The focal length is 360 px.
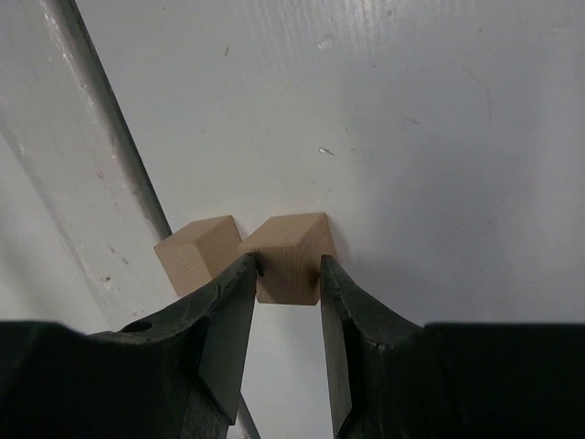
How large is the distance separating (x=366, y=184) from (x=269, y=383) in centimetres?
15.9

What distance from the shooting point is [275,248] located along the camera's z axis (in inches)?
5.73

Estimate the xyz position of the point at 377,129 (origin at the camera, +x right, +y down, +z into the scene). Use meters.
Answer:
(0.029, -0.033, 0.135)

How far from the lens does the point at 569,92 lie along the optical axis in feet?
0.35

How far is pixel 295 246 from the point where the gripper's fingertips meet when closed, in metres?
0.01

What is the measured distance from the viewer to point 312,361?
20.7cm

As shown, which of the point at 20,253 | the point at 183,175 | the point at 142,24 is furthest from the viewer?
the point at 20,253

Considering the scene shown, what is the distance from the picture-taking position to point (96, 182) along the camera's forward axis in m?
0.21

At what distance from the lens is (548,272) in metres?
0.13

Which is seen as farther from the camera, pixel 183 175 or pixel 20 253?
pixel 20 253

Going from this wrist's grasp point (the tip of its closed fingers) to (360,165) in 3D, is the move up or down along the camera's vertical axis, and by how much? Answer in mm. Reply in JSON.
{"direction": "up", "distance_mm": 39}

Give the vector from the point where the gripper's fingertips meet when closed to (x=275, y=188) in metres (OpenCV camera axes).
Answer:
(-0.006, -0.032, 0.017)

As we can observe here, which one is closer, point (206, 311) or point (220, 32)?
point (206, 311)

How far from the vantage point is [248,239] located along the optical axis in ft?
0.52

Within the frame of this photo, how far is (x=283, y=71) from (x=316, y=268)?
0.265 feet

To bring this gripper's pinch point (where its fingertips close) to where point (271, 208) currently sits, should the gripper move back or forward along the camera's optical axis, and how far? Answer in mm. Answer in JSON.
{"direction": "forward", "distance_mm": 23}

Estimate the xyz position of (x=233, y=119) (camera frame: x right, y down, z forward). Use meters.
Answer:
(-0.030, -0.044, 0.160)

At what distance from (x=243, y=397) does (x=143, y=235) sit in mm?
137

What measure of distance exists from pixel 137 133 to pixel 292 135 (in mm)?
91

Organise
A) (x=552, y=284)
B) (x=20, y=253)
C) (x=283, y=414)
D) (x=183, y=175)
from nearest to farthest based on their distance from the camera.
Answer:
1. (x=552, y=284)
2. (x=183, y=175)
3. (x=283, y=414)
4. (x=20, y=253)

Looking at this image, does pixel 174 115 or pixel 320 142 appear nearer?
pixel 320 142

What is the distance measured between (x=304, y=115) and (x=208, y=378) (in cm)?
10.2

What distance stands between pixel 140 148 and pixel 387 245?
13.9 cm

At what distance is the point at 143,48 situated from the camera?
0.16 meters

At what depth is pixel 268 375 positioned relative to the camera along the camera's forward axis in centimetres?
23.2

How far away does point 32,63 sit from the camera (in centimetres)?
19.5

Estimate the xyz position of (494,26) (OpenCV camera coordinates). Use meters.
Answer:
(0.058, -0.057, 0.106)
